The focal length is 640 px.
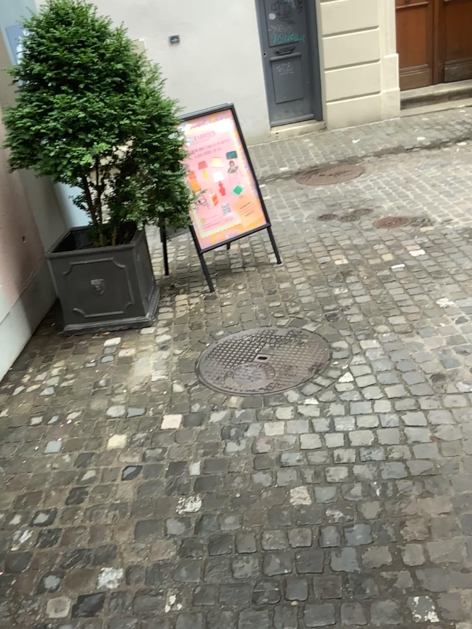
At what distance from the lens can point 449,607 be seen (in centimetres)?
198

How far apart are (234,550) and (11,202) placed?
8.50ft

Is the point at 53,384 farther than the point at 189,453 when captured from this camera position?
Yes

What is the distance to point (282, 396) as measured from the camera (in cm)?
306

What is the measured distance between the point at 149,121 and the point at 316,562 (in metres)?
2.57

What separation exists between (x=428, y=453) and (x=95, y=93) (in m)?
2.46

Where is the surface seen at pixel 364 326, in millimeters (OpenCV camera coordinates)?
(707, 66, 3543)

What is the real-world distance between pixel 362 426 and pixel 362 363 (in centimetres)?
51

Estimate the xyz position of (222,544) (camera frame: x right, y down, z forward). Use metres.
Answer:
(-0.05, 0.82, 2.32)

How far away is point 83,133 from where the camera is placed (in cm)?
351

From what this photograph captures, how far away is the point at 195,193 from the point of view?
4278mm

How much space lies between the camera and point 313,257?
4.60m

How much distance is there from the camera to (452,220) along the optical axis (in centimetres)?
485

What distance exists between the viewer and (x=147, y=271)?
13.2ft

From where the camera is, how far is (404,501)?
2366 millimetres

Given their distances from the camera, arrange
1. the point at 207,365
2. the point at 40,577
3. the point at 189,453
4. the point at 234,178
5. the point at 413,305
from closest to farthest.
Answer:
the point at 40,577
the point at 189,453
the point at 207,365
the point at 413,305
the point at 234,178

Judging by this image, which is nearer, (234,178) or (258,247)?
(234,178)

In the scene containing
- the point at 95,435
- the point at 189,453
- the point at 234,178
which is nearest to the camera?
the point at 189,453

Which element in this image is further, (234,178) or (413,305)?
(234,178)

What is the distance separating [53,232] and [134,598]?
9.15 ft

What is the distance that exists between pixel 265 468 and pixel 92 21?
257 cm

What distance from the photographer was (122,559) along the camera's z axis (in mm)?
2322

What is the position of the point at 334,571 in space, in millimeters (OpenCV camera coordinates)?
(324, 844, 2150)
